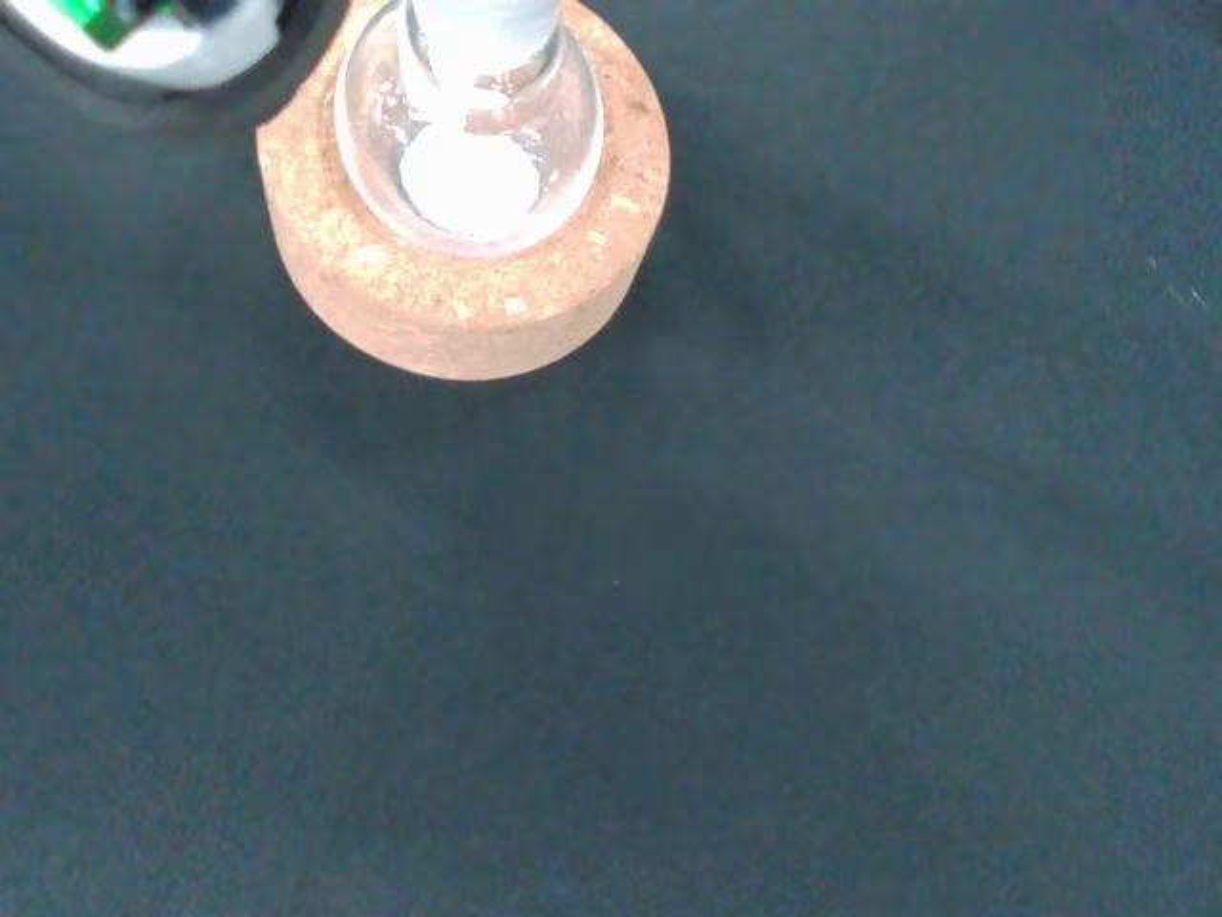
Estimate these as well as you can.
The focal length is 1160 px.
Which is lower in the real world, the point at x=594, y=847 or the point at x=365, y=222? the point at x=594, y=847
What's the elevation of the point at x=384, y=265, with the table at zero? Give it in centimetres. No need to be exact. 3 cm
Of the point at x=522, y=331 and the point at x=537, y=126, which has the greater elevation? the point at x=537, y=126
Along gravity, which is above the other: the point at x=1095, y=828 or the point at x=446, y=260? the point at x=446, y=260
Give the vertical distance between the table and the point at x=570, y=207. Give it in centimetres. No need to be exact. 3 cm
